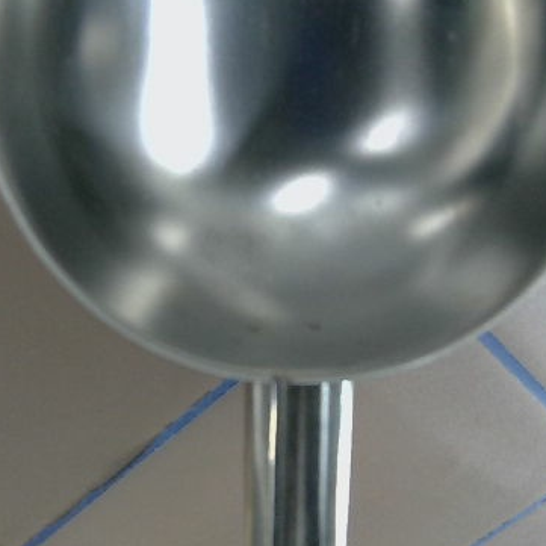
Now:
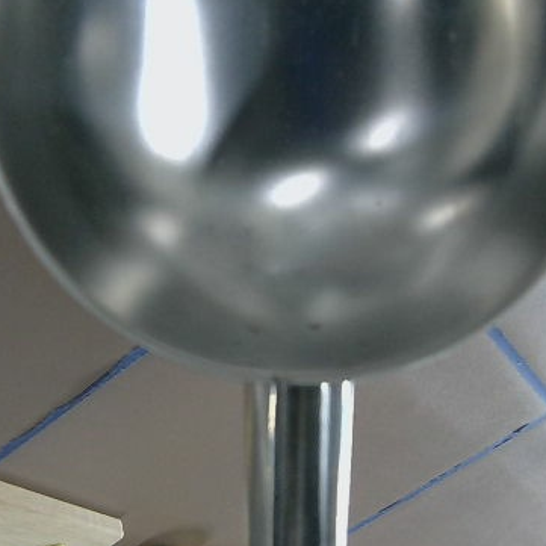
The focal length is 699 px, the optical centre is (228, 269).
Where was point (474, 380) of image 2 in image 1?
[516, 435]
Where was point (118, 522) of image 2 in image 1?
out of view
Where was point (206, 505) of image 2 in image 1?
out of view
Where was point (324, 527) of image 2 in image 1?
on the gripper
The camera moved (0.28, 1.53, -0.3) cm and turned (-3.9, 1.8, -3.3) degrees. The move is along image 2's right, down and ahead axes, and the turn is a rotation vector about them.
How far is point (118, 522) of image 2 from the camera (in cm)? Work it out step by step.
In image 1: out of view, so can't triangulate
Depth ~ 59.0 cm
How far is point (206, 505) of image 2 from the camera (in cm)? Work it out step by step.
In image 1: out of view, so can't triangulate
Depth ~ 62.1 cm
